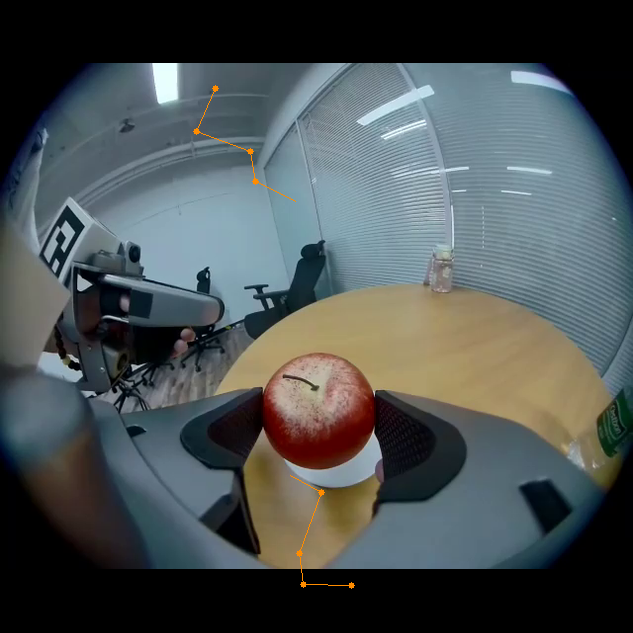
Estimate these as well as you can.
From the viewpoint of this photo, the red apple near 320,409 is 2.4 in away.
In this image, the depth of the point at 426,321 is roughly 12.8 in.
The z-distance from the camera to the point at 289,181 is 49.9 in.
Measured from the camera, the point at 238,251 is 73.1 in away.
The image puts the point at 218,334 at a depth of 81.5 in.
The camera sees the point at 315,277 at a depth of 44.7 in.
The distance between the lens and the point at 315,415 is 2.3 in.
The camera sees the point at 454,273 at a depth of 22.4 in.
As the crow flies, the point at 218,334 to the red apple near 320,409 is 100.5 in.
